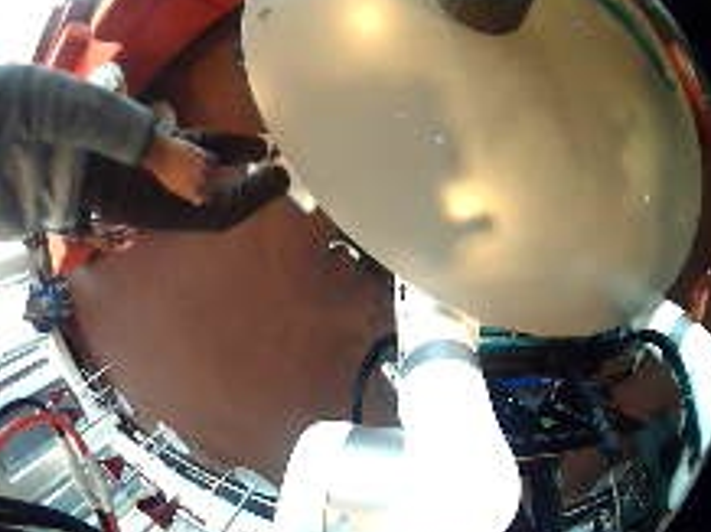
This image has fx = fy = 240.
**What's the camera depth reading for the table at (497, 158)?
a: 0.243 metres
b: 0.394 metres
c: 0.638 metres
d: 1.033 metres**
a: 0.243 metres

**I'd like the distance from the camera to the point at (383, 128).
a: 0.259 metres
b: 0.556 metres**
a: 0.259 metres

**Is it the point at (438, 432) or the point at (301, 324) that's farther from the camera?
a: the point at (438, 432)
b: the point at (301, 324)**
b: the point at (301, 324)

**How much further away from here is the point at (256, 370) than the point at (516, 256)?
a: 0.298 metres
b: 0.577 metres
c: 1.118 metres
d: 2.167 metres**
c: 1.118 metres

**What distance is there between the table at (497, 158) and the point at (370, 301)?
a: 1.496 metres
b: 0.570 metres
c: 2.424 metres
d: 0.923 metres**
d: 0.923 metres

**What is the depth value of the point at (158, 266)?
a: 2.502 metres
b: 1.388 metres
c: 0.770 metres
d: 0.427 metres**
b: 1.388 metres

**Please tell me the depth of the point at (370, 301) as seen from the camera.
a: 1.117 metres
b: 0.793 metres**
a: 1.117 metres

